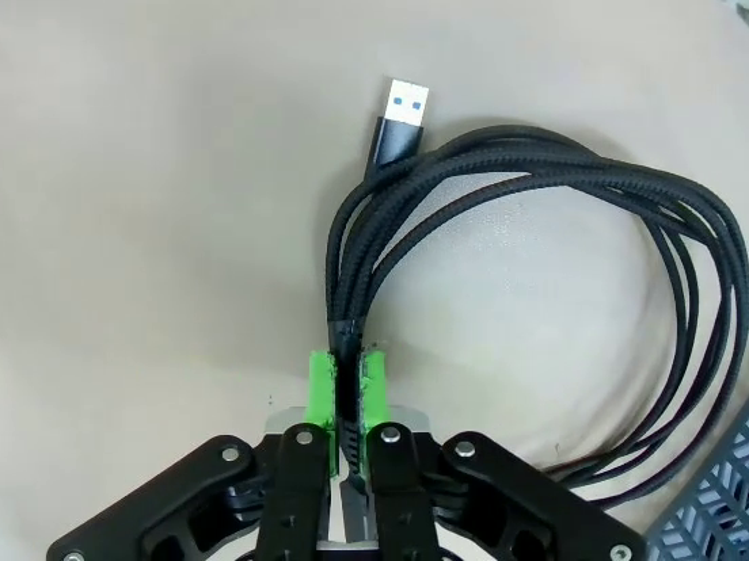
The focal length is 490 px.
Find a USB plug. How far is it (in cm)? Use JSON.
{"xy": [403, 110], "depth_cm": 14.3}
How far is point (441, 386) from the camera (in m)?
0.176
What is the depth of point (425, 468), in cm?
9.6
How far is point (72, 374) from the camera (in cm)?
16.8
